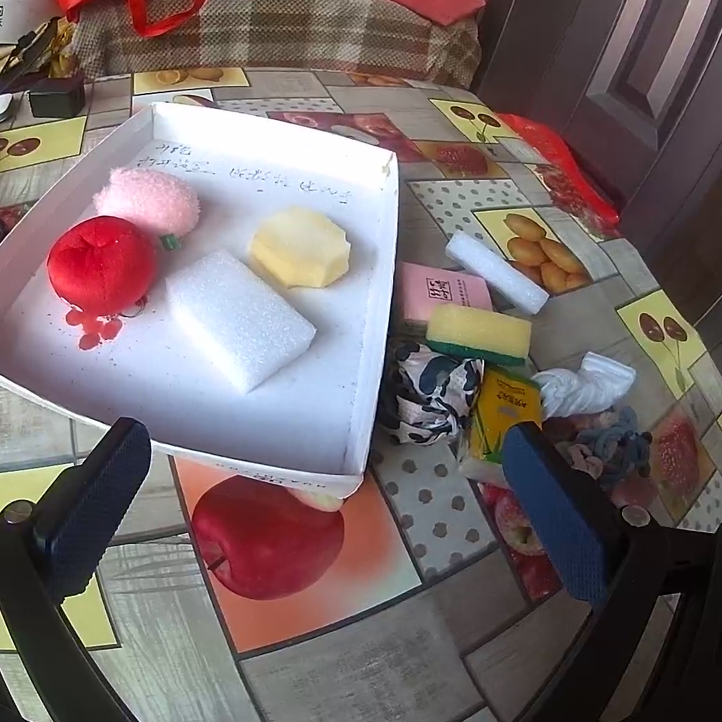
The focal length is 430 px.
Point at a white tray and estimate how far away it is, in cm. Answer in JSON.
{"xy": [302, 429], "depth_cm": 23.2}
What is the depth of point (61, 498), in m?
0.068
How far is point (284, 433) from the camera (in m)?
0.229
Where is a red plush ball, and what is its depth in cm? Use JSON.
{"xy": [103, 261], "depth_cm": 21.9}
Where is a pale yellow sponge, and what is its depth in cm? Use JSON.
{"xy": [298, 245], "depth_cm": 28.9}
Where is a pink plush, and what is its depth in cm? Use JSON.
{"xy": [152, 199], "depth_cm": 26.9}
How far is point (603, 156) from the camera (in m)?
0.690
